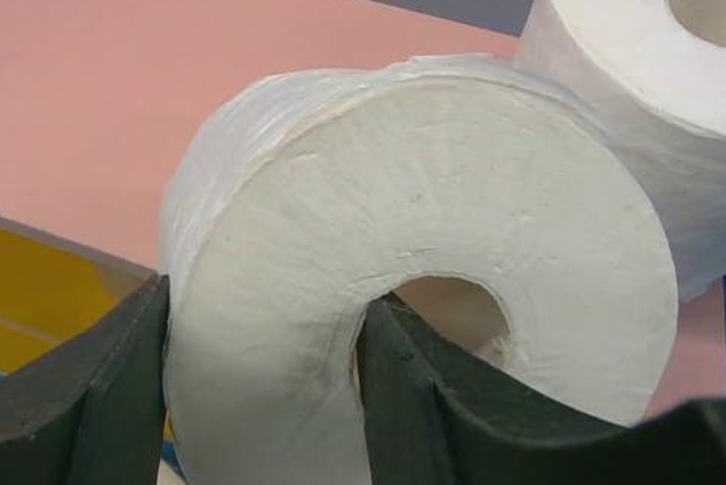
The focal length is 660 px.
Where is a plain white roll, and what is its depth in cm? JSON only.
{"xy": [364, 179], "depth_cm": 12.1}
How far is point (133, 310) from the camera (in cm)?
11.7
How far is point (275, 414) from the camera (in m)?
0.131
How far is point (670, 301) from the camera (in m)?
0.139
